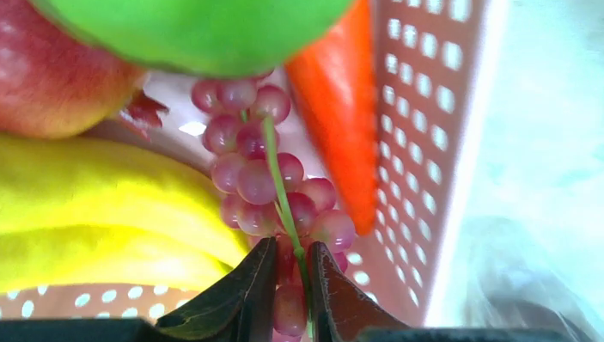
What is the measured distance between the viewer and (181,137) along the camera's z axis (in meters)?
0.191

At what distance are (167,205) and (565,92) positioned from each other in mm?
233

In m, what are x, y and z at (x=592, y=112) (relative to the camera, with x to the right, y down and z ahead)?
(0.183, -0.037, 0.227)

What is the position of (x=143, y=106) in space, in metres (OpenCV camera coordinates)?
(-0.057, -0.023, 0.136)

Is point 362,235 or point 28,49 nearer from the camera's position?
point 28,49

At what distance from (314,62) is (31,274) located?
139 mm

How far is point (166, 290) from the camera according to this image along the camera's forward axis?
0.214 metres

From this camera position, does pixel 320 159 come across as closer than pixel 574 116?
Yes

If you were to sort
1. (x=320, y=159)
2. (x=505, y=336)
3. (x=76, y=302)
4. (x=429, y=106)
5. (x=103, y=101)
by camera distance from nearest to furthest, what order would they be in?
(x=505, y=336), (x=103, y=101), (x=429, y=106), (x=320, y=159), (x=76, y=302)

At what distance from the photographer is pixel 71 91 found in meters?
0.109

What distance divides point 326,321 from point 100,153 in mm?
124

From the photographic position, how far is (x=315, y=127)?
0.173m

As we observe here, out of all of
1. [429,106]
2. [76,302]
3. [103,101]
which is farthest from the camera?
[76,302]

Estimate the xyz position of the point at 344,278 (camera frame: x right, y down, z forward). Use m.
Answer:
(0.012, 0.029, 0.100)

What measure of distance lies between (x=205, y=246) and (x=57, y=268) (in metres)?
0.064

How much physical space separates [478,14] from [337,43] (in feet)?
0.169

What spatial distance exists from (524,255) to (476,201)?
85 millimetres

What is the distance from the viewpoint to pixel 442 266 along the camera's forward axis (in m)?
0.153

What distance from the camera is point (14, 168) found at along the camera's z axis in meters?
0.118

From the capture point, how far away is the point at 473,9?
107 millimetres

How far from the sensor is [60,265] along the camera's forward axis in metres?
0.155

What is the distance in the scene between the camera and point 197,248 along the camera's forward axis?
194 millimetres

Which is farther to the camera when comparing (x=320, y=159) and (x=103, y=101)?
(x=320, y=159)
